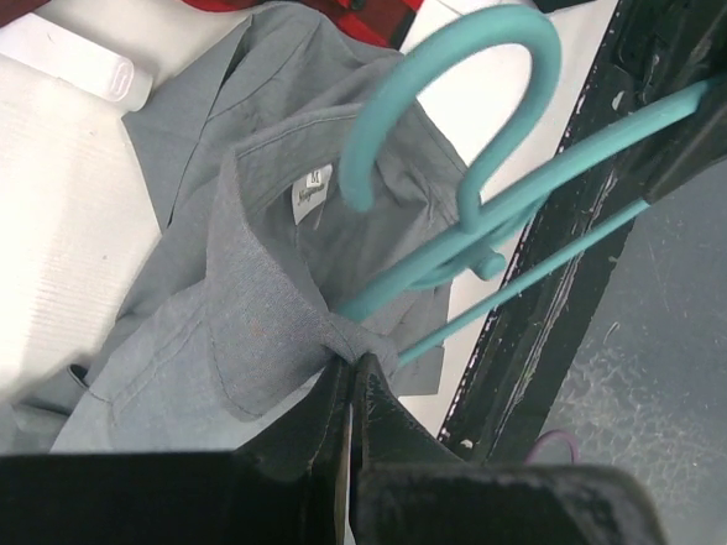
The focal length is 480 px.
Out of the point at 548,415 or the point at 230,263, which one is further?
the point at 548,415

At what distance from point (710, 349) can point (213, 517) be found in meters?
0.649

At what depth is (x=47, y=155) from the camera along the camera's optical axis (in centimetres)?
31.8

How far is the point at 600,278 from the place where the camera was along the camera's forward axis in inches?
18.28

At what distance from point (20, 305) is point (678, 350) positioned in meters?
0.616

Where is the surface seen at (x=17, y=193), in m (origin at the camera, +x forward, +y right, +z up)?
(0.318, -0.224, 0.051)

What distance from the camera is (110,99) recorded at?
304 mm

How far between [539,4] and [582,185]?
6.27 inches

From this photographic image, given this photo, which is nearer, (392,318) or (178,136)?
(178,136)

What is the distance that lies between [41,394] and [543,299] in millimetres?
419

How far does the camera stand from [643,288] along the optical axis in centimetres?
48.3

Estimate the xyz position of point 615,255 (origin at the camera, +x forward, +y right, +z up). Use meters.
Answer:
(0.463, 0.248, 0.017)

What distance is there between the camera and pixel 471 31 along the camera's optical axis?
0.289 feet

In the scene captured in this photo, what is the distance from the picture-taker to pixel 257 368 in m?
0.143

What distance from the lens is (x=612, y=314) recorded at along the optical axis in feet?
1.569

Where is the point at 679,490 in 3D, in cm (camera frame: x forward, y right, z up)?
(56.9, 39.2, -27.0)

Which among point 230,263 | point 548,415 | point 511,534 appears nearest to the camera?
point 511,534

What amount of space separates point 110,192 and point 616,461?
0.566 meters

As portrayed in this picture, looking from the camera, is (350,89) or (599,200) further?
(599,200)

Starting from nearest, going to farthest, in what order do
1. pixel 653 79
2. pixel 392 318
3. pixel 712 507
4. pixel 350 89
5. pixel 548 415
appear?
pixel 350 89
pixel 392 318
pixel 653 79
pixel 548 415
pixel 712 507

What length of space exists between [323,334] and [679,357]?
1.754ft

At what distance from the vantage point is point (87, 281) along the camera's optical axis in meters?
0.340

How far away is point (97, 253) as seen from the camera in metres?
0.339
